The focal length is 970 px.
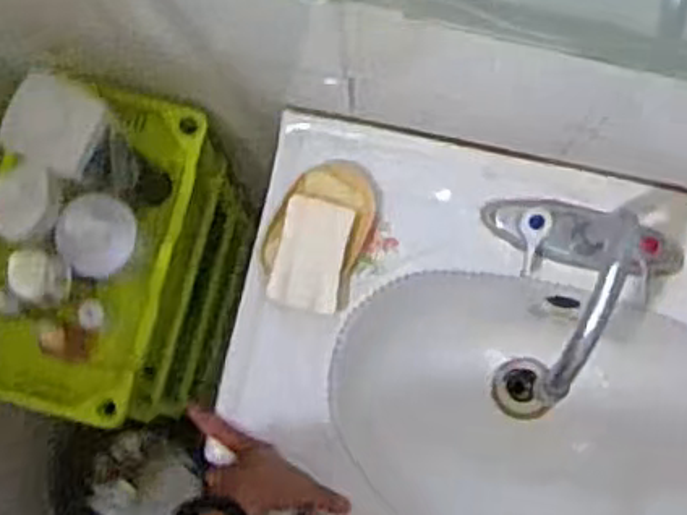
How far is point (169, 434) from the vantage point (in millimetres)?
1619

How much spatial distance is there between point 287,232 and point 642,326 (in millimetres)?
365

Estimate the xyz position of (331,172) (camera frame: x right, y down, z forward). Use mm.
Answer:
(-12, -81, 928)

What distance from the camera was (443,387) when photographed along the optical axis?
99.0cm

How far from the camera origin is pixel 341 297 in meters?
0.92

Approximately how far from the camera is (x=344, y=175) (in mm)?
931

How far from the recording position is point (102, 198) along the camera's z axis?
3.089 ft

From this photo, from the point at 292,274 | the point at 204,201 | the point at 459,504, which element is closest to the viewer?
the point at 292,274

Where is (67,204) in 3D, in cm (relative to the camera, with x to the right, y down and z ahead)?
(-26.8, -5.1, 93.4)

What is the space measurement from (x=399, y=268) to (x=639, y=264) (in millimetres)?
225

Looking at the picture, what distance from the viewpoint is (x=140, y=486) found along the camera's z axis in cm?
159.5

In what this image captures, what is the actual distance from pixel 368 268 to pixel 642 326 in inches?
10.92

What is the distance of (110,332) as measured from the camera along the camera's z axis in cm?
104.6

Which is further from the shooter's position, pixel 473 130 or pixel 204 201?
pixel 204 201

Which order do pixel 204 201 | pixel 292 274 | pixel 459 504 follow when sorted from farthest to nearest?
1. pixel 204 201
2. pixel 459 504
3. pixel 292 274

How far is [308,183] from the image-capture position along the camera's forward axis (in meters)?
0.92

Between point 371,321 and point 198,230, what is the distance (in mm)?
341

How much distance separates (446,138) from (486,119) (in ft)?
0.14

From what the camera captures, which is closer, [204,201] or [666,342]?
[666,342]

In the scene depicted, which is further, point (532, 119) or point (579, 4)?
point (579, 4)

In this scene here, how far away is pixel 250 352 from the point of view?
0.93 m

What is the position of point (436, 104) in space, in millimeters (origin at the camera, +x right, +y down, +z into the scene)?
(90, -149, 944)
